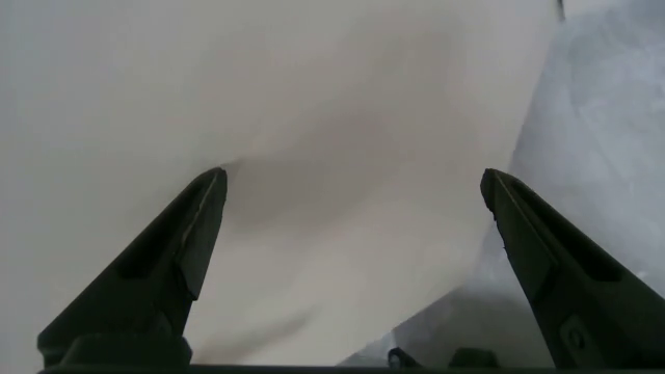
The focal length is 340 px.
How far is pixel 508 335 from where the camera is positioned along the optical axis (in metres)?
0.571

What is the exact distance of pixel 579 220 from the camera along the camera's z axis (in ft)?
1.713
